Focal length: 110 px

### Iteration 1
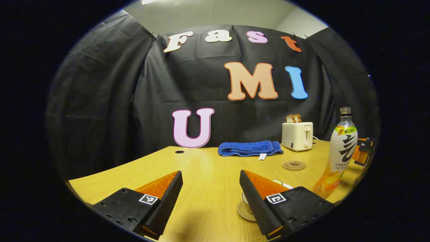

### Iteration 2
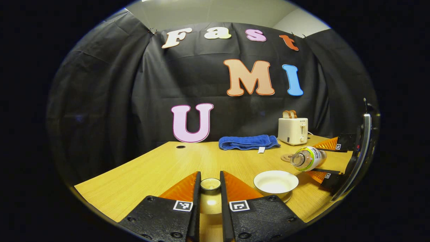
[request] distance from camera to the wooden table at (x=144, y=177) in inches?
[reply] Roughly 9 inches.
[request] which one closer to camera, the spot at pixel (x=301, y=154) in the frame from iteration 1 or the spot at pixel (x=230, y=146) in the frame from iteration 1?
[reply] That's the spot at pixel (x=301, y=154) in the frame from iteration 1.
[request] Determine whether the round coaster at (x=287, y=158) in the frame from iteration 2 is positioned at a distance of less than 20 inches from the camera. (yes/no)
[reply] Yes
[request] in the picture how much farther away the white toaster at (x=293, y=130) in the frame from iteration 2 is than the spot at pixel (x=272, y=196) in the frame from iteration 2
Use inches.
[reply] Looks like 16 inches.
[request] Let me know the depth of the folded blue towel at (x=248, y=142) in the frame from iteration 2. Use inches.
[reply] Around 23 inches.
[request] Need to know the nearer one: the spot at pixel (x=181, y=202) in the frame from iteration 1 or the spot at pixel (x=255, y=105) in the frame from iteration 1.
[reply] The spot at pixel (x=181, y=202) in the frame from iteration 1 is closer to the camera.
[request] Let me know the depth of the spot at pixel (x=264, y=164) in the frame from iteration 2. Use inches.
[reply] Maybe 13 inches.
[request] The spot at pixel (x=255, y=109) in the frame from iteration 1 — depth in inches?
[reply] 27 inches, roughly.
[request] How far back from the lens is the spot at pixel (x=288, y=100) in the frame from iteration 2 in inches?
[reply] Approximately 28 inches.
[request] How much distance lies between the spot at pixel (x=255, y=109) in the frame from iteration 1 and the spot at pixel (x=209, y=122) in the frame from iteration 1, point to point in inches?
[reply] Approximately 12 inches.
